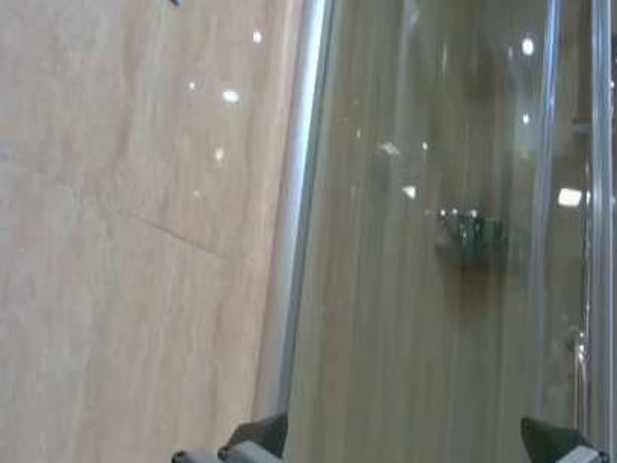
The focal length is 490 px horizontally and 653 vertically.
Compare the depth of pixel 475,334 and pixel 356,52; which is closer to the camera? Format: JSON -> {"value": "pixel 475,334"}
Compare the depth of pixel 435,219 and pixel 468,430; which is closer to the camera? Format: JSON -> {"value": "pixel 468,430"}
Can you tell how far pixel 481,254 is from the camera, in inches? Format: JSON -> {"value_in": 24.0}
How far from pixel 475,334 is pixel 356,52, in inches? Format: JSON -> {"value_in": 15.7}
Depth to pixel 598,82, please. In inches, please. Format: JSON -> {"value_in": 23.2}
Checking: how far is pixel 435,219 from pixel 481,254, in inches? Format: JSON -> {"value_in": 3.0}
